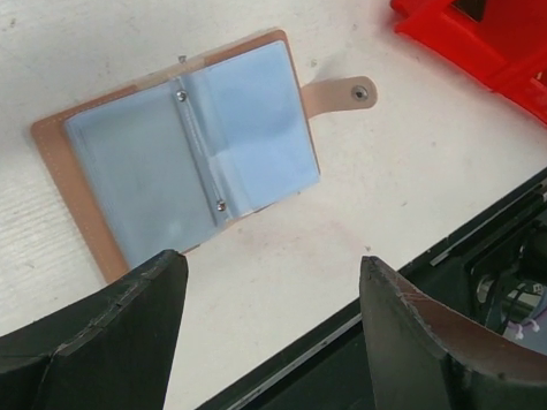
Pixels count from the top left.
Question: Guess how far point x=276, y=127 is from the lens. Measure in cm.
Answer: Approx. 31.3 centimetres.

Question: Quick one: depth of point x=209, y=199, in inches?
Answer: Approx. 12.0 inches.

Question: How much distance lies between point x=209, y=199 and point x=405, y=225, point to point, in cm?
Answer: Approx. 19.7 centimetres.

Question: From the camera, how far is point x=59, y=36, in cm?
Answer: Approx. 24.8 centimetres.

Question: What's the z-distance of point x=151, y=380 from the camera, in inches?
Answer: Approx. 4.5 inches.

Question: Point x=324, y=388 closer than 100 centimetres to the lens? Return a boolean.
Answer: True

